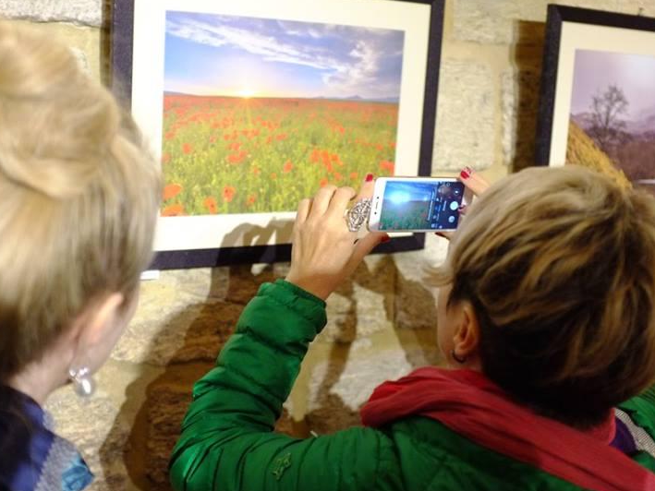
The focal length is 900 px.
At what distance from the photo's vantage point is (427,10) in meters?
1.33

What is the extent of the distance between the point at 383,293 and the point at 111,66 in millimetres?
569

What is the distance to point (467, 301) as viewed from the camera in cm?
89

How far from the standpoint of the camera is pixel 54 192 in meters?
0.62

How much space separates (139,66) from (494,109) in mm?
625

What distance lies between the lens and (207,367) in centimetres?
130

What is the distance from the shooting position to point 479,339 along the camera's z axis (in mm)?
893

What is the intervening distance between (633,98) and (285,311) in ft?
2.77

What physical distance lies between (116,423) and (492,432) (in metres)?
0.60

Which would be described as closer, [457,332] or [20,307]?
[20,307]

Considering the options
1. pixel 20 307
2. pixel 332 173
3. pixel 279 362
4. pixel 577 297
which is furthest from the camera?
pixel 332 173

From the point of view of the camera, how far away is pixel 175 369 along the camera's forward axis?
1.27m

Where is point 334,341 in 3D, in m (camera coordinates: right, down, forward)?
(0.01, 0.15, 1.40)

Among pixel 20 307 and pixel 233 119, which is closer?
pixel 20 307

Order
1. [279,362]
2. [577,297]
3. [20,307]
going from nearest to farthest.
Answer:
[20,307] → [577,297] → [279,362]

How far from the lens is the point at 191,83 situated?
1160 mm

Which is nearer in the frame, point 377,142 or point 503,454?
point 503,454

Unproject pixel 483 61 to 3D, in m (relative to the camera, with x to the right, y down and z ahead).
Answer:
(0.25, -0.30, 1.45)

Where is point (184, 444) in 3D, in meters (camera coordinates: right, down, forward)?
(-0.17, 0.23, 1.03)

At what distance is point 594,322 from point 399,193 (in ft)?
1.31

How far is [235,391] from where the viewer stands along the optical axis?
3.48 feet

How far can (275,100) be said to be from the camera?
124 centimetres

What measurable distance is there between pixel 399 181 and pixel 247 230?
0.23m
